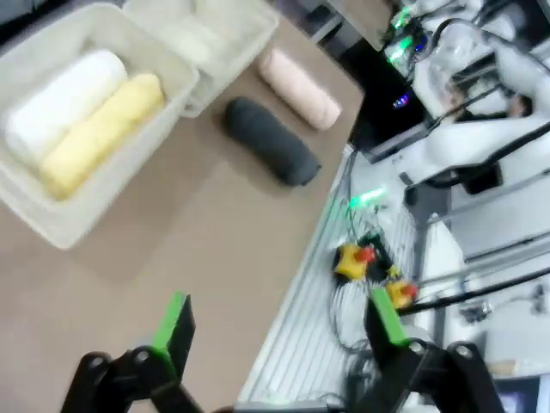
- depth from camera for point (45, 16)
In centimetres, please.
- 41.9cm
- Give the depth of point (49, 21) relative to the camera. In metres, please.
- 0.421m
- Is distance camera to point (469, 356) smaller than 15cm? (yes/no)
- Yes
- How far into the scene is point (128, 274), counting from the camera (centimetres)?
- 39.0cm
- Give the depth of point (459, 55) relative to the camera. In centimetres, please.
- 75.7cm
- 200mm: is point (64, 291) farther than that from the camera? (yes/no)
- Yes
